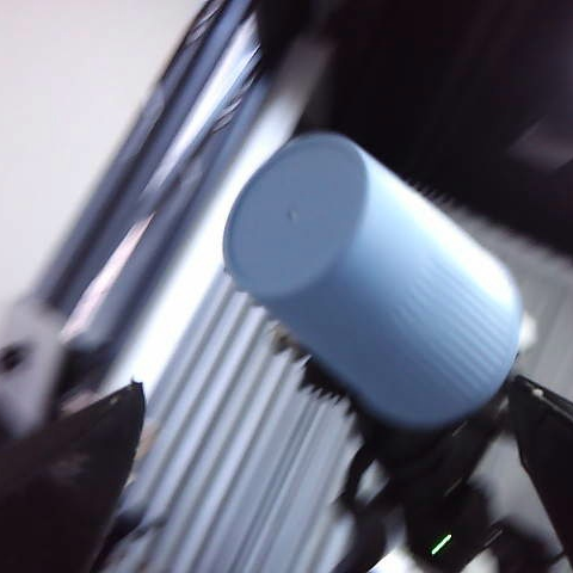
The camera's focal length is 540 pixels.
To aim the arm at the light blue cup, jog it 2.3 centimeters right and 0.5 centimeters up.
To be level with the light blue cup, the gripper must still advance 4.8 centimeters.
